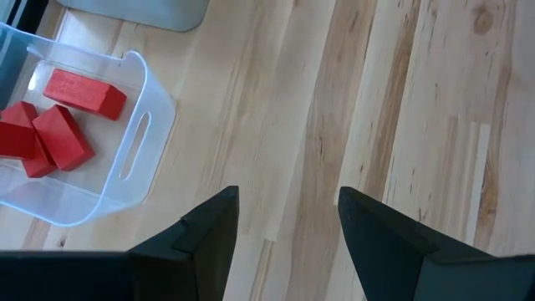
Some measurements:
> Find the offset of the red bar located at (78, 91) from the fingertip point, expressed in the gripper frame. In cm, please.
The fingertips need to go 19.3 centimeters left, 2.3 centimeters up and 16.4 centimeters forward.
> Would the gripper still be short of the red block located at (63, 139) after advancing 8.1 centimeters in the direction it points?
Yes.
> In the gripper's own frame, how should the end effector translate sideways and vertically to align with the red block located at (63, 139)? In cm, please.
The alignment correction needed for the red block located at (63, 139) in gripper coordinates is 21.2 centimeters left and 2.2 centimeters down.
